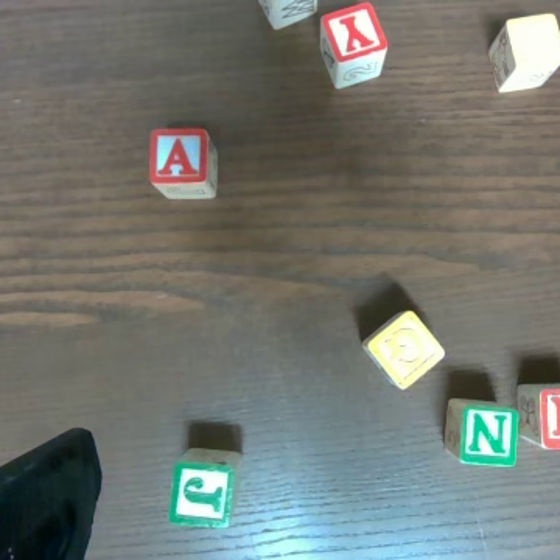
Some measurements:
<question>Jaw opening for the yellow-faced cube at (403, 349)?
(A) 2.6 inches (B) 0.6 inches (C) 1.2 inches</question>
<answer>(C) 1.2 inches</answer>
<question>Report the depth value at the yellow-faced cube at (403, 349).
(A) 14.6 inches (B) 10.2 inches</question>
<answer>(B) 10.2 inches</answer>
<question>What depth does the camera see the green-lettered cube at (203, 490) at?
(A) 9.7 inches (B) 1.6 inches (C) 5.3 inches (D) 2.9 inches</question>
<answer>(A) 9.7 inches</answer>
